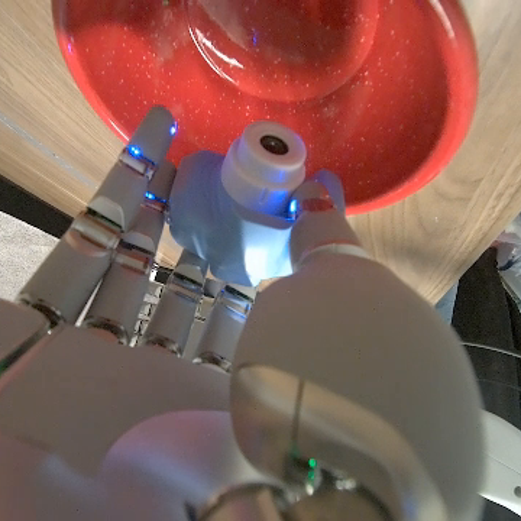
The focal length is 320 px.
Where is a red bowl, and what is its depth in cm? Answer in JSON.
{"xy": [352, 70], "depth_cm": 15.6}
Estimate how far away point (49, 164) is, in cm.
43.2
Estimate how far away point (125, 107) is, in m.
0.167
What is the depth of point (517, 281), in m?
1.510
